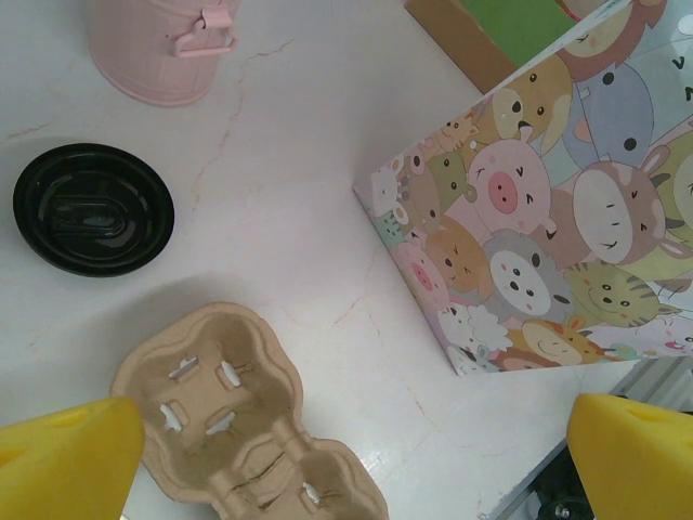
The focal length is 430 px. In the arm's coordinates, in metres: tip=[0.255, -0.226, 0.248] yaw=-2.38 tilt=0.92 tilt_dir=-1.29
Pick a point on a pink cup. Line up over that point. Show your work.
Pink cup: pixel (157, 49)
Going straight down, the gripper lands at: (178, 412)
Error right in the picture ≈ -0.049 m
Error up in the picture ≈ 0.225 m
Picture right, in the arm's axes = (cos(yaw), sin(yaw)) = (cos(-2.38), sin(-2.38)) = (-0.724, -0.690)
Picture up, in the arm's axes = (-sin(yaw), cos(yaw)) = (0.690, -0.724)
Move = error right × picture right + error up × picture up = -0.049 × (-0.724, -0.690) + 0.225 × (0.690, -0.724) = (0.191, -0.129) m
New position = tip + move = (0.255, -0.226) + (0.191, -0.129) = (0.446, -0.355) m
Length of the move = √(0.191² + (-0.129)²) = 0.230 m
Lined up already (within 0.02 m)? 0.230 ≥ 0.02, so no
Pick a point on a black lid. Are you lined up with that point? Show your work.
Black lid: pixel (92, 208)
Going straight down, the gripper lands at: (178, 412)
Error right in the picture ≈ -0.070 m
Error up in the picture ≈ 0.129 m
Picture right, in the arm's axes = (cos(yaw), sin(yaw)) = (cos(-2.38), sin(-2.38)) = (-0.724, -0.690)
Picture up, in the arm's axes = (-sin(yaw), cos(yaw)) = (0.690, -0.724)
Move = error right × picture right + error up × picture up = -0.070 × (-0.724, -0.690) + 0.129 × (0.690, -0.724) = (0.140, -0.045) m
New position = tip + move = (0.255, -0.226) + (0.140, -0.045) = (0.395, -0.271) m
Length of the move = √(0.140² + (-0.045)²) = 0.147 m
Lined up (within 0.02 m)? 0.147 ≥ 0.02, so no
